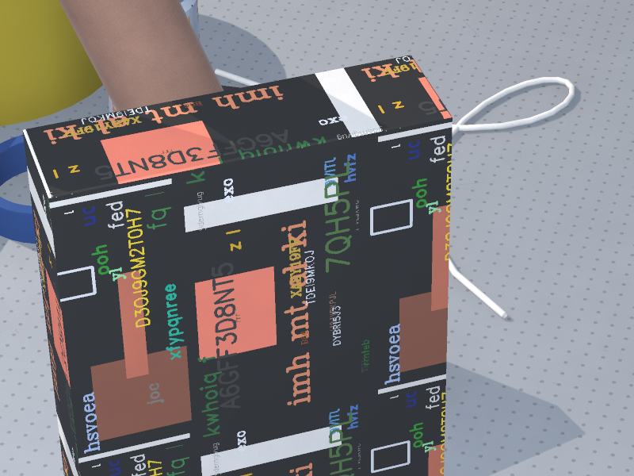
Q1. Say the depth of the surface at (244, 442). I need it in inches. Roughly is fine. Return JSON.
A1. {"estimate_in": 43}

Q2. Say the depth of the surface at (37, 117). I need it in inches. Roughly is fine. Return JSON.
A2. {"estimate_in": 60}

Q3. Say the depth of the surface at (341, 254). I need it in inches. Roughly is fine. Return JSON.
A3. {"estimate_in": 41}

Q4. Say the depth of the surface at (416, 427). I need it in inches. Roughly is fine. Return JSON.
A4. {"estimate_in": 44}

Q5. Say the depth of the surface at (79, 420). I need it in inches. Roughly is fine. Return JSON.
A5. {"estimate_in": 41}

